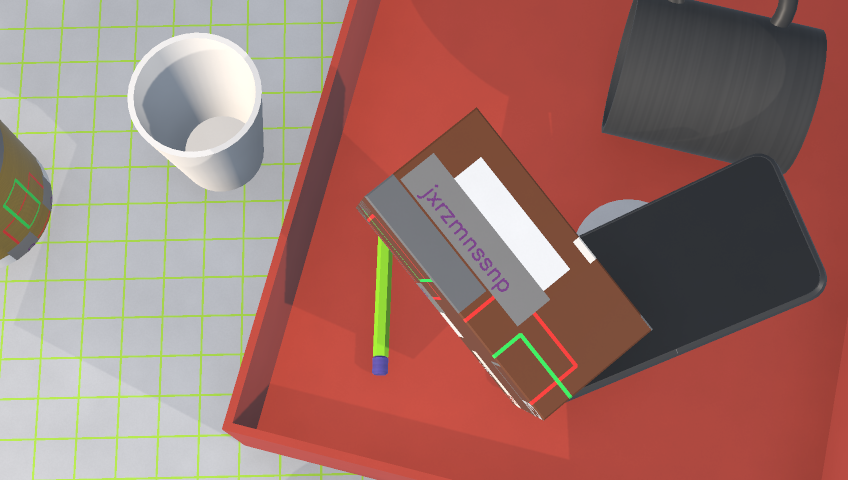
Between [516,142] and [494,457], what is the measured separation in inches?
6.90

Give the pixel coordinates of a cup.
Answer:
(201, 108)

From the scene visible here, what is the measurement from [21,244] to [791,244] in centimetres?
39.6

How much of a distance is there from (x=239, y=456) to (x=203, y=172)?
150 mm

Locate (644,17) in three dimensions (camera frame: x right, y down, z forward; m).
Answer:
(0.112, -0.113, 0.605)

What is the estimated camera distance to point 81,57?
0.686 meters

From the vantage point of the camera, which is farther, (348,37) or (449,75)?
(449,75)

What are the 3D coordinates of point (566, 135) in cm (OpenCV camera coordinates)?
(8.0, -5.9, 67.0)

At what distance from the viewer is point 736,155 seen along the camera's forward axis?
0.621m

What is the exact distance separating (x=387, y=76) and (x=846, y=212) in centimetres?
26.7

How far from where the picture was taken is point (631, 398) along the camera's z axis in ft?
2.070

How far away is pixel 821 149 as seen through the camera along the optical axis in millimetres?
668

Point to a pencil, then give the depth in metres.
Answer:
(382,310), 0.636 metres

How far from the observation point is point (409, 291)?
25.45 inches

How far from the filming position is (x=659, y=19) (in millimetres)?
604

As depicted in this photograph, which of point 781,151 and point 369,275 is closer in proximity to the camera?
point 781,151

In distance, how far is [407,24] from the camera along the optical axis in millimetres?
689

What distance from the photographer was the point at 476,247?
0.522 metres

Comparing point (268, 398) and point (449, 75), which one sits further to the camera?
point (449, 75)
